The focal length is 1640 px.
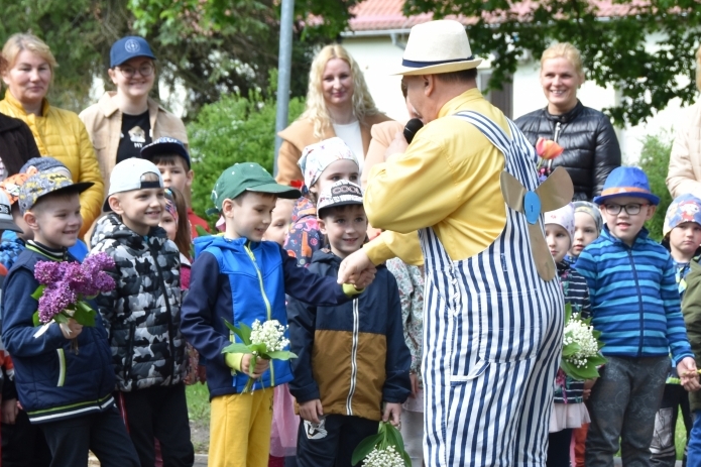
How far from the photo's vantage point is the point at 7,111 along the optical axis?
28.1 ft

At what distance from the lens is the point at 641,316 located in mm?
8492

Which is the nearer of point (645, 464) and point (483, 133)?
point (483, 133)

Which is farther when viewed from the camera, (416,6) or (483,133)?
(416,6)

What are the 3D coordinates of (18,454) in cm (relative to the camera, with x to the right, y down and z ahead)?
(-156, 103, 763)

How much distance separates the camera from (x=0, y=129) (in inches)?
319

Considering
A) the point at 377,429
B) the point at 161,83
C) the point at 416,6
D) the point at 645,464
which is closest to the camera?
the point at 377,429

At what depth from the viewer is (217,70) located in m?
32.9

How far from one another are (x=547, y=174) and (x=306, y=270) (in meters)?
1.17

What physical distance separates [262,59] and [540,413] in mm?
27132

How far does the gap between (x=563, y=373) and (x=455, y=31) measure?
2.38 meters

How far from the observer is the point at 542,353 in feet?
20.6

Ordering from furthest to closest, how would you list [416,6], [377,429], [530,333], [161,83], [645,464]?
[161,83] → [416,6] → [645,464] → [377,429] → [530,333]

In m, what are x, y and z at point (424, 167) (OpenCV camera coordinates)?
(0.27, -0.24, 6.14)

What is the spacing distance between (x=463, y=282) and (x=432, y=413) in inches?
20.8

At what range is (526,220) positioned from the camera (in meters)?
6.35

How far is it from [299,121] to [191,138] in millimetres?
15871

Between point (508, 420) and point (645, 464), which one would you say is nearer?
point (508, 420)

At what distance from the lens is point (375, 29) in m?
38.7

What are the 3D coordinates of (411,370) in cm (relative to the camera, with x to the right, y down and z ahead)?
(29, 66, 790)

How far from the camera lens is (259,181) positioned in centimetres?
707

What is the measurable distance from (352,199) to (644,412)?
224 centimetres

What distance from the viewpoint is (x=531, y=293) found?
20.4 ft
